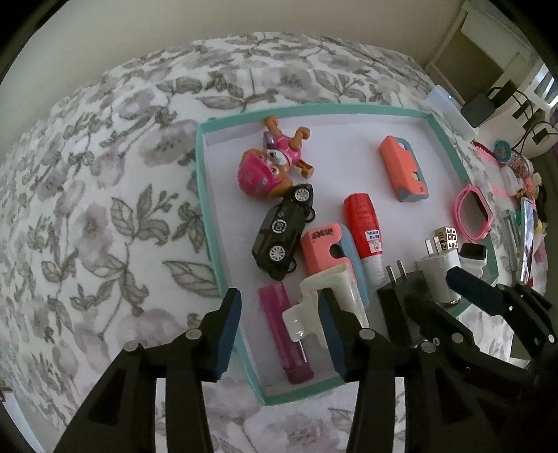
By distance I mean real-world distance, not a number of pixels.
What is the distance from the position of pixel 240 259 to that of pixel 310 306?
0.066 meters

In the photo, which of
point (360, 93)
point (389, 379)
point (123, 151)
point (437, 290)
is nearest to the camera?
point (389, 379)

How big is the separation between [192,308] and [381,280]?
0.495 feet

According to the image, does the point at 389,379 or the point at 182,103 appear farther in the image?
the point at 182,103

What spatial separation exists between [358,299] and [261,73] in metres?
0.268

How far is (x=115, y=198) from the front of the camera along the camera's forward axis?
0.171 metres

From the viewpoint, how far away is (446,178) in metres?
0.204

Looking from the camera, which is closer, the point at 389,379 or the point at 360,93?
the point at 389,379

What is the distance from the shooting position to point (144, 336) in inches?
5.72

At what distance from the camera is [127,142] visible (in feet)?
0.610

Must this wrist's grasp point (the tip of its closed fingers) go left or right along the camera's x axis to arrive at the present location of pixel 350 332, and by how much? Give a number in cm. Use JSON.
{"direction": "right", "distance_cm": 3.0}

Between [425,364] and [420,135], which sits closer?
[425,364]

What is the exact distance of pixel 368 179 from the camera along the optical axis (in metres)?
0.190

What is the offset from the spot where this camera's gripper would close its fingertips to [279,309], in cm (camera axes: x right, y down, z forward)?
(0.1, 1.6, 2.0)

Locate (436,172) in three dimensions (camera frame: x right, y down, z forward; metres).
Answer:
(0.198, -0.084, 0.204)

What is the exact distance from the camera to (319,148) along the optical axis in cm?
19.4

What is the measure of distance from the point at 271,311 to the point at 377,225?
107 mm

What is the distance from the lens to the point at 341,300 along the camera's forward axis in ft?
0.376

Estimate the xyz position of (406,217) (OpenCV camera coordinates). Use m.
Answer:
(0.126, -0.022, 0.185)

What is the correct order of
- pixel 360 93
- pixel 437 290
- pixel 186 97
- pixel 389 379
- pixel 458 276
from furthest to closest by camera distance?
pixel 360 93, pixel 186 97, pixel 437 290, pixel 458 276, pixel 389 379

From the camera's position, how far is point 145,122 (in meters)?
0.193

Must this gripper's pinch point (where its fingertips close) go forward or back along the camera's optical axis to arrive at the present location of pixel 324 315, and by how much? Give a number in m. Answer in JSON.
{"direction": "back", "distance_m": 0.027}

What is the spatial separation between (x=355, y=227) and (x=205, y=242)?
120 mm

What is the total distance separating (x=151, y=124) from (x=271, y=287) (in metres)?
0.227

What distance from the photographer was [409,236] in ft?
0.592

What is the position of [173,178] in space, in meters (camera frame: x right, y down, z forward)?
(-0.099, -0.058, 0.180)

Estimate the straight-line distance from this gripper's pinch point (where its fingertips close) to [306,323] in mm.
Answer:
28
